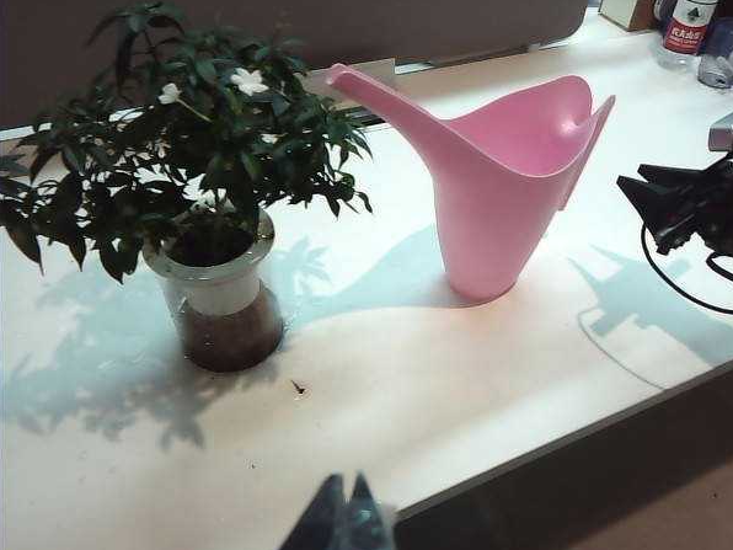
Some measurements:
Along where the gripper points, the separation between its tips and the plant is 290 millimeters.
The horizontal offset in the image from the tool tip to the plant is 121 millimeters left.
